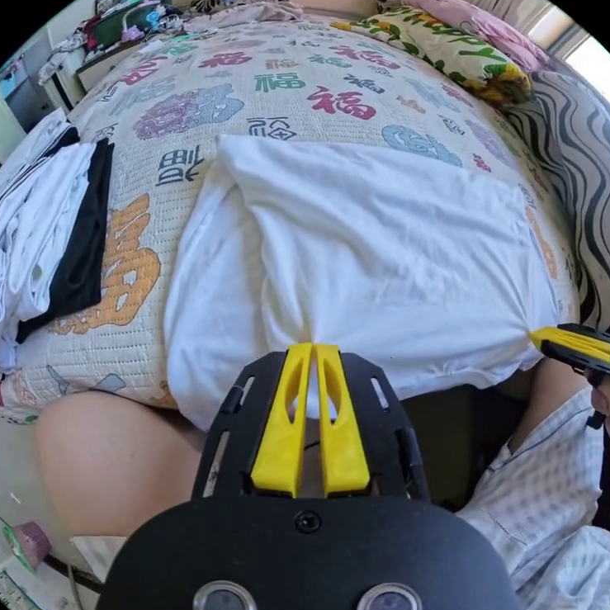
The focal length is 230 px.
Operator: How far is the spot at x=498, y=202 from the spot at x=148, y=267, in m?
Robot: 0.511 m
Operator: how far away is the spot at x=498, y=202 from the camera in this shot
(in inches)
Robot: 11.6 in
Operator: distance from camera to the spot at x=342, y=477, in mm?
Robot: 54 mm
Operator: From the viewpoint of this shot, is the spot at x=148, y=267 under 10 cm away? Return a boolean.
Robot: False
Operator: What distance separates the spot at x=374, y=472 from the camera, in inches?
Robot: 2.1 in
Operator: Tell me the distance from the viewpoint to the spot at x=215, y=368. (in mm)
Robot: 182 mm
